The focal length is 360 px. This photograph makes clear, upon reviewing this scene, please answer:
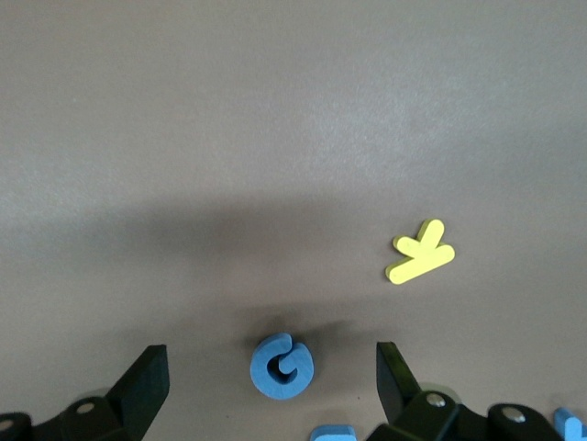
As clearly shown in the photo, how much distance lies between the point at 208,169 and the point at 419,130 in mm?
104

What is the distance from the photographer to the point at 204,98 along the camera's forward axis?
0.556 ft

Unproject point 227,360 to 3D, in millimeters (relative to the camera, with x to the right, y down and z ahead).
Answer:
(-36, 72, 185)

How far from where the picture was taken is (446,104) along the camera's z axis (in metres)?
0.17

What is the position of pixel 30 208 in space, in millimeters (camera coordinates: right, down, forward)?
(-133, -7, 177)

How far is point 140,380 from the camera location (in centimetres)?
12.3

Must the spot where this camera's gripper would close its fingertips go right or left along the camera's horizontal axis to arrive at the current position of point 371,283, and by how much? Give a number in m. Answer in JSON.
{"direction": "right", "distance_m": 0.049}

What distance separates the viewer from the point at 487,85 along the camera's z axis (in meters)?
0.17

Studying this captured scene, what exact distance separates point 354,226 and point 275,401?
0.10 m

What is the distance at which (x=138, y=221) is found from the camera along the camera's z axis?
0.18 metres

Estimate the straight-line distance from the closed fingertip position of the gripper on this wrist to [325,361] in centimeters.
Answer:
3.6

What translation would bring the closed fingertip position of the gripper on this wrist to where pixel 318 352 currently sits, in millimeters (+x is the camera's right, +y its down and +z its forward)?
(23, 8, 20)

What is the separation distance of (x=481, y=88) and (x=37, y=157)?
0.718 ft

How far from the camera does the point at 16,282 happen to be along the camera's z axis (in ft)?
0.59

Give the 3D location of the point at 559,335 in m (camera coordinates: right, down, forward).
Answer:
(0.136, 0.059, 0.181)

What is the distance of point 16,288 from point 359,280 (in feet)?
0.58

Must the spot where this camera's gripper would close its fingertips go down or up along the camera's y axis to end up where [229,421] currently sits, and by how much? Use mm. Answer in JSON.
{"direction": "down", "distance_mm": 47}

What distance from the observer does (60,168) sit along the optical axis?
17.4 cm

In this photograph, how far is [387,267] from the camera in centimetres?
17.8

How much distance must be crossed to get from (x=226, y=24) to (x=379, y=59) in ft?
0.24

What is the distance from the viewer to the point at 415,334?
0.18m

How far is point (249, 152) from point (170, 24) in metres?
0.07
